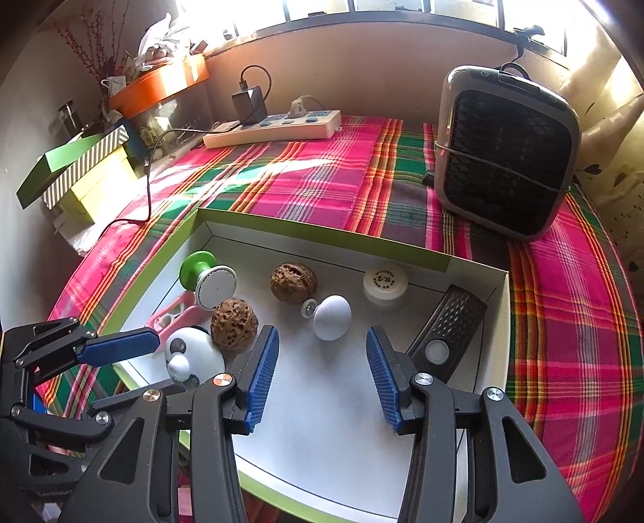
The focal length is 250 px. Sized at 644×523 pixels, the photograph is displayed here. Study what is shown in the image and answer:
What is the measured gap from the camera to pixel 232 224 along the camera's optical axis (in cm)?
19.4

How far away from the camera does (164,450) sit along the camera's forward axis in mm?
47

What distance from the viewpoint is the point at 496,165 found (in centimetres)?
13.2

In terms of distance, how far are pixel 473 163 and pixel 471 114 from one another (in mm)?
38

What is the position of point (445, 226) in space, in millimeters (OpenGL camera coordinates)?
(106, 37, -189)

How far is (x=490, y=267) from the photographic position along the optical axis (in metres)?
0.116

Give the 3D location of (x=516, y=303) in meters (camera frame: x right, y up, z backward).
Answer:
(0.141, -0.024, -0.136)

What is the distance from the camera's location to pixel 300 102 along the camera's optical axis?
1.120 feet

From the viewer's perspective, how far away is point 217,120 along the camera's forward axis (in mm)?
534

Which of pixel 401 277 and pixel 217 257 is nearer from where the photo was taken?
pixel 401 277

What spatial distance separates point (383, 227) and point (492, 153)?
0.108m

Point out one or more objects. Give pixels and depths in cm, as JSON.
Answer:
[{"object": "white egg-shaped knob", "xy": [332, 317], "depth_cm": 13.0}, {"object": "grey heater", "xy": [507, 161], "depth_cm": 12.5}, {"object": "black remote", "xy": [447, 328], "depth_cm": 11.4}, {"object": "white panda-face toy", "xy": [193, 356], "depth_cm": 12.3}, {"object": "white round cap", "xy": [384, 284], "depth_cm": 14.0}, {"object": "green-rimmed white box", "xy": [322, 235], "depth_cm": 15.9}]

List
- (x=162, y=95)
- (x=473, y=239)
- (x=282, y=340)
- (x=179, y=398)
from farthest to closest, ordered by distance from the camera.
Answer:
(x=162, y=95), (x=473, y=239), (x=282, y=340), (x=179, y=398)

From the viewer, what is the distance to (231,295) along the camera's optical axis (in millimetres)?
170

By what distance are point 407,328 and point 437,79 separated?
0.438 metres

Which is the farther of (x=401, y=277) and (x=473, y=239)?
(x=473, y=239)

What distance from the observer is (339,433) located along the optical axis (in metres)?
0.109

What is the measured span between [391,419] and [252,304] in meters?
0.123
